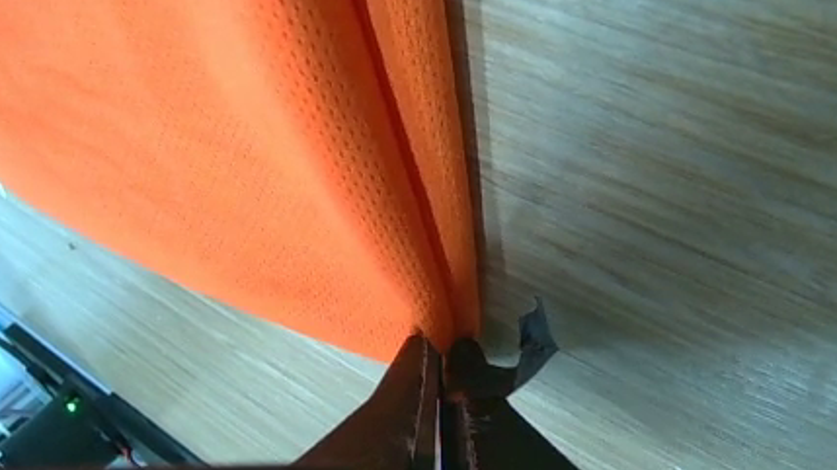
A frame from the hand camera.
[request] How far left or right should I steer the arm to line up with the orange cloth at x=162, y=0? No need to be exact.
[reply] left 42 mm
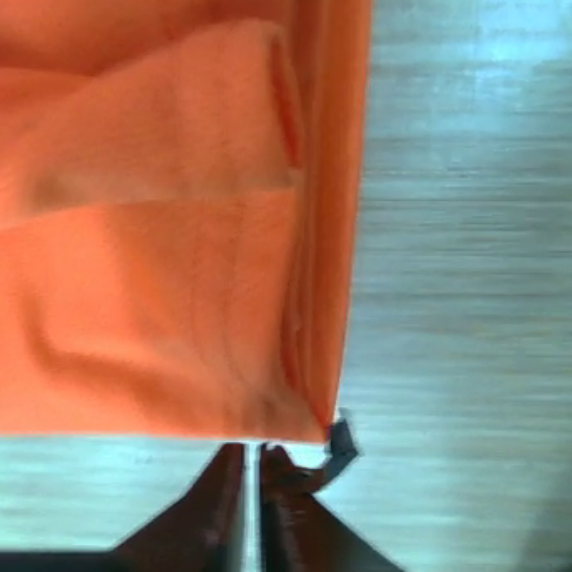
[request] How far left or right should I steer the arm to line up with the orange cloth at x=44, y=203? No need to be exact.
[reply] left 32 mm
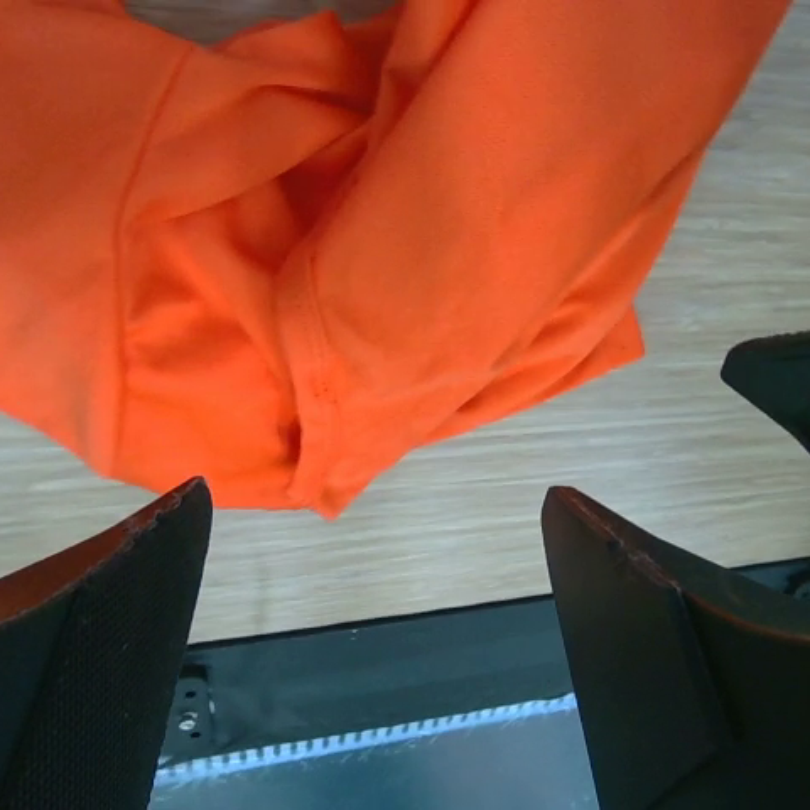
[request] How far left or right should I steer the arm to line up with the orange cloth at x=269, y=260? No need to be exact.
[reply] left 37 mm
